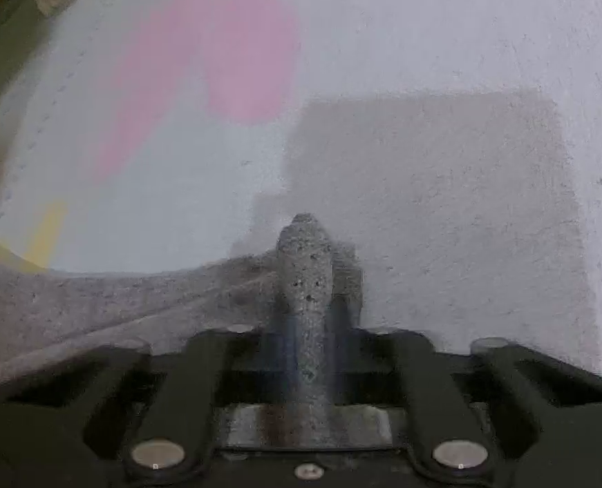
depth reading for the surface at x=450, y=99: 0.14 m.
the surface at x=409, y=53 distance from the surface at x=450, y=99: 0.03 m.
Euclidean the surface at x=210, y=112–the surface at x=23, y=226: 0.15 m.
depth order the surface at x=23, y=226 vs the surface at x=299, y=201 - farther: The surface at x=23, y=226.
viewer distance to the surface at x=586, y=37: 0.12 m.
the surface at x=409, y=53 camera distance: 0.16 m.
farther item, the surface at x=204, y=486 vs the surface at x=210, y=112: The surface at x=210, y=112.
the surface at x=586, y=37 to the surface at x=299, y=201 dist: 0.10 m.
